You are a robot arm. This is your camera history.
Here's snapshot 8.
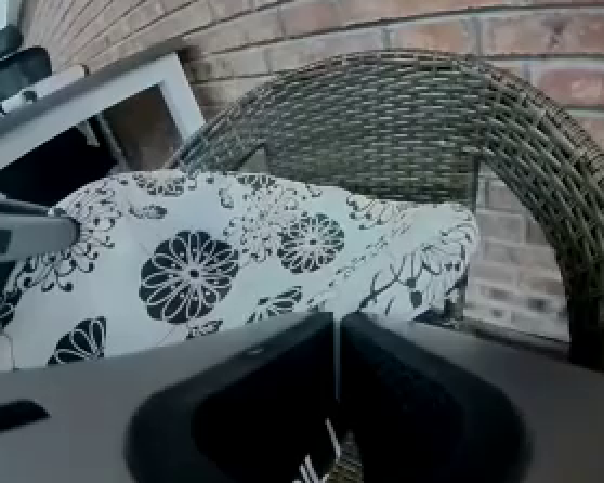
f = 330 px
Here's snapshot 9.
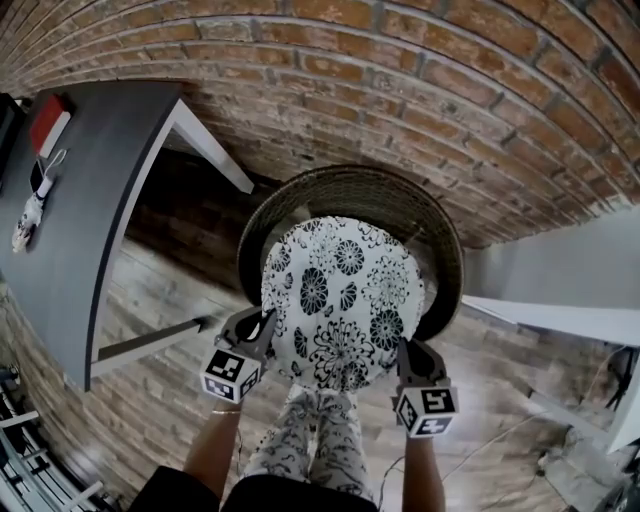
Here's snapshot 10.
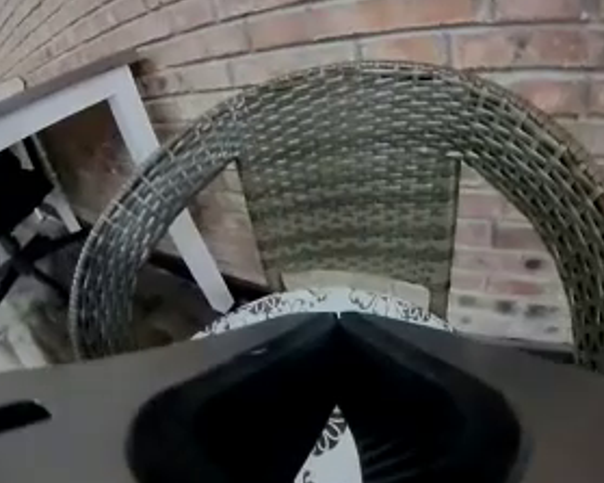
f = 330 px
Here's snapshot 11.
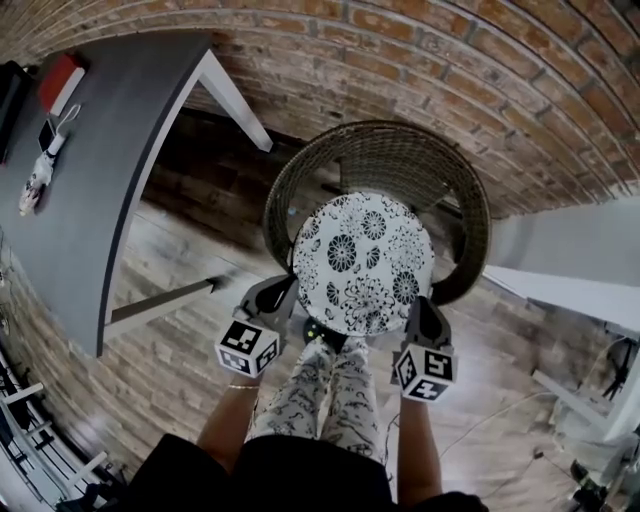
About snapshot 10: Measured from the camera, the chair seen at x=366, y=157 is 359 millimetres away.
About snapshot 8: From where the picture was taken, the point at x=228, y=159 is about 440 millimetres away.
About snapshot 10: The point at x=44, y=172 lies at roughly 1244 millimetres from the camera.
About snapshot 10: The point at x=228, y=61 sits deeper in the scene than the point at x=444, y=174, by 195 millimetres.
